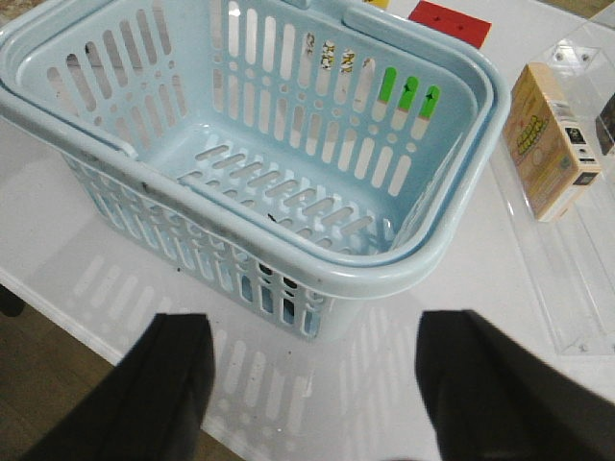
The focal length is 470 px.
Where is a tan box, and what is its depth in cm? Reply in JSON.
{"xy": [555, 163], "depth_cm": 46.4}
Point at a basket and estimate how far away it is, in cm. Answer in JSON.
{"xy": [293, 148], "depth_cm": 49.6}
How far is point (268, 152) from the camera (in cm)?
51.3
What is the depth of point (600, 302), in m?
0.455
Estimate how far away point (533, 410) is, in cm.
7.7
